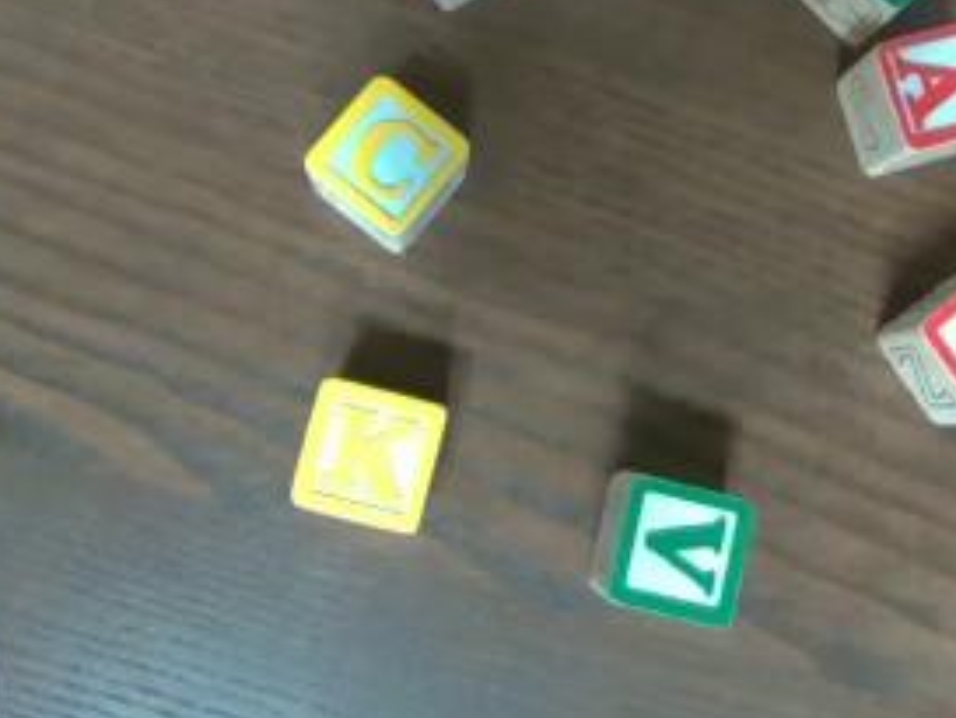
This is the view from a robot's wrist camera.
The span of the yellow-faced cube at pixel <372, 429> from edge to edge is 3.0 centimeters.
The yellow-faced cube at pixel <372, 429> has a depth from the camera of 26.3 centimeters.
